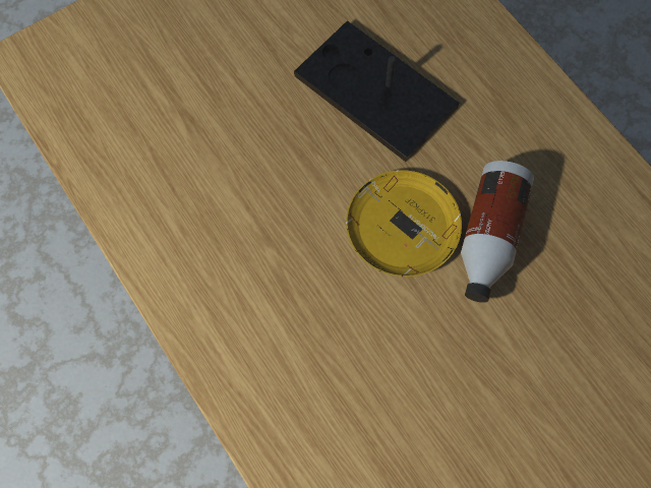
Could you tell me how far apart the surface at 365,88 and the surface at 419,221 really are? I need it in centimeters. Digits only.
20.8
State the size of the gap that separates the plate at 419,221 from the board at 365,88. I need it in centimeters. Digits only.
2.1
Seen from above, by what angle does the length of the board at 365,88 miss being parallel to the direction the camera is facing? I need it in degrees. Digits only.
48
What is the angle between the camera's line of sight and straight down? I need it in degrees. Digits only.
21
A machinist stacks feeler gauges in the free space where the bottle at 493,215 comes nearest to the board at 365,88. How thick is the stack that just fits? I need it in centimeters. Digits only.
9.2
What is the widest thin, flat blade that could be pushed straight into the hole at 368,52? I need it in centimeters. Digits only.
1.3
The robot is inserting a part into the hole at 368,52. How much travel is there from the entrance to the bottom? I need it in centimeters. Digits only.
1.2
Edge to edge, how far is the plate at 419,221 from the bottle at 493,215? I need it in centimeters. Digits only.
0.8
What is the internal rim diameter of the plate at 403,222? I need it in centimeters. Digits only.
14.7
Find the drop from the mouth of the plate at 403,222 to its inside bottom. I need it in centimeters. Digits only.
1.3
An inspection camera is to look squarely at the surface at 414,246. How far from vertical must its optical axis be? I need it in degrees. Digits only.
0
